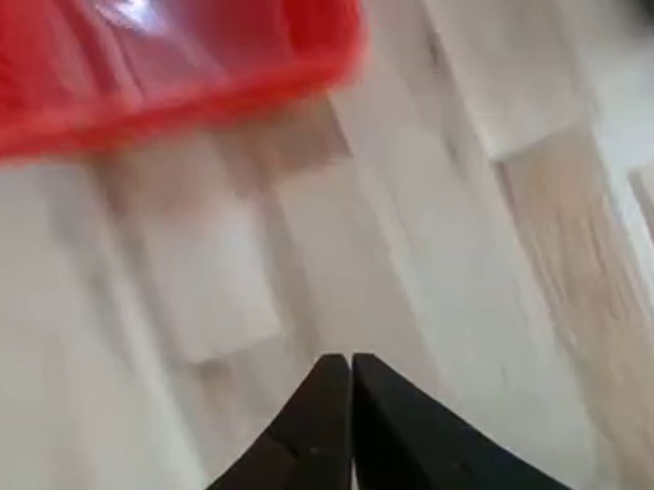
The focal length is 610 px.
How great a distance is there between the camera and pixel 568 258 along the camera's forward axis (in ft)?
0.714

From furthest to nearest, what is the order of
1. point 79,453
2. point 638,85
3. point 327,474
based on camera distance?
point 638,85, point 79,453, point 327,474

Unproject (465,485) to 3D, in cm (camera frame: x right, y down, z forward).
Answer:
(1.4, 2.4, 6.1)

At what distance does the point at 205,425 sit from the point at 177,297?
0.046 metres

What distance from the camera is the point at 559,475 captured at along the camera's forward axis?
0.209 meters

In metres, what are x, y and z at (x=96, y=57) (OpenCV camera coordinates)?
(-0.081, -0.066, 0.212)

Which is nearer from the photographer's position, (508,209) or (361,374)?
(361,374)

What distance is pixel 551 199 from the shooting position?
22.0 centimetres

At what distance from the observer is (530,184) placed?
22.0cm

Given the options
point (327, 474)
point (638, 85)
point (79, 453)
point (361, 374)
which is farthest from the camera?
point (638, 85)

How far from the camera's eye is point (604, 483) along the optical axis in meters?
0.209

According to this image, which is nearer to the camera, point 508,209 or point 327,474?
point 327,474

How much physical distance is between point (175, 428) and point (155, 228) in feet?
0.232

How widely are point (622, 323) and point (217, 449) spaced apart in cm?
14.8

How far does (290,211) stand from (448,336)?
7.1 cm

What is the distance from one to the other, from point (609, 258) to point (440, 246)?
60 mm

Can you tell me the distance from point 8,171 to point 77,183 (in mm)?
26

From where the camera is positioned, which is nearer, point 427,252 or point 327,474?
point 327,474

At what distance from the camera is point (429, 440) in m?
0.071

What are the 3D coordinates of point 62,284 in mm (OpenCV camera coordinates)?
(-93, 14, 208)

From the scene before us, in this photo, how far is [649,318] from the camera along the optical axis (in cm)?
21.7

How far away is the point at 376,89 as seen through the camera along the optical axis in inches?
8.69

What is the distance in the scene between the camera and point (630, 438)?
8.33 inches
